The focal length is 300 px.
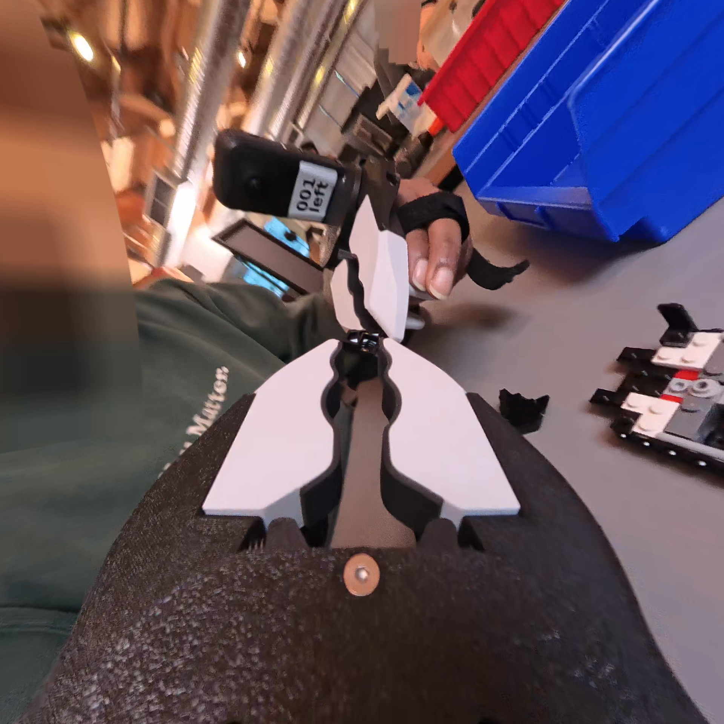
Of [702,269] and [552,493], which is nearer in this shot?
[552,493]

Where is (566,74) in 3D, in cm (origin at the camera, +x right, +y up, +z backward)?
(18.6, 26.2, -27.6)

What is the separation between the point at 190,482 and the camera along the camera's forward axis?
68 mm

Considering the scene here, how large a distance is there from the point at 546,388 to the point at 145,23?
4.60 meters

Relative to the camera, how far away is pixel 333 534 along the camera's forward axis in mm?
275

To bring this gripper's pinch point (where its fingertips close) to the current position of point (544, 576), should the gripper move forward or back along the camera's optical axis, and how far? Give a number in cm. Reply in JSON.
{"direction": "back", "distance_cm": 9.1}

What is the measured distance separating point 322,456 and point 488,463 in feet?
0.13

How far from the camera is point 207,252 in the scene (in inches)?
187.83

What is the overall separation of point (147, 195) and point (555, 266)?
4.83m

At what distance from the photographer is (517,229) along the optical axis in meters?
0.32

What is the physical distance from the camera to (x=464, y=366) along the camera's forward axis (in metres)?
0.26

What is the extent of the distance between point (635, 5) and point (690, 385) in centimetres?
35.3

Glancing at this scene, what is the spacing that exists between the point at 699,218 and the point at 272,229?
5.48 meters

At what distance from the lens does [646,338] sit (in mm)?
150

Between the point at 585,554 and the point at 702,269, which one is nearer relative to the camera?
the point at 585,554

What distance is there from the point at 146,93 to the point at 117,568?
4.93 meters

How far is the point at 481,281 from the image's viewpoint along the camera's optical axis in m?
0.21

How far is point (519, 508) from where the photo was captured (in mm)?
63

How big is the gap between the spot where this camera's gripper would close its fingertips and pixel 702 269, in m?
0.17

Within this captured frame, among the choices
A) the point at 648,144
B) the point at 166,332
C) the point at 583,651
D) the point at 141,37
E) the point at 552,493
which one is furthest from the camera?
the point at 141,37

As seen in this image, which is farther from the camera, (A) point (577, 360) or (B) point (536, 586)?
(A) point (577, 360)

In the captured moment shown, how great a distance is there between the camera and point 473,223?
0.44 meters

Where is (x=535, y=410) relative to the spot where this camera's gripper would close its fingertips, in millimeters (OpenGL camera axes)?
(96, -35, -23)

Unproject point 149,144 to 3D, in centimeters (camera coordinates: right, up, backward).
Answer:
(-249.3, 255.5, -357.0)

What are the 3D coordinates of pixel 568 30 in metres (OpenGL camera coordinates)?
(0.181, 0.289, -0.265)

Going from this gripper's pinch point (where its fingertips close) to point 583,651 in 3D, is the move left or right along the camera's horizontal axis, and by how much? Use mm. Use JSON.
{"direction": "right", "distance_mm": 31}

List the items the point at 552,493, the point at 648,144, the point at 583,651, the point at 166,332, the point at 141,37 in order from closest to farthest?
the point at 583,651 → the point at 552,493 → the point at 648,144 → the point at 166,332 → the point at 141,37
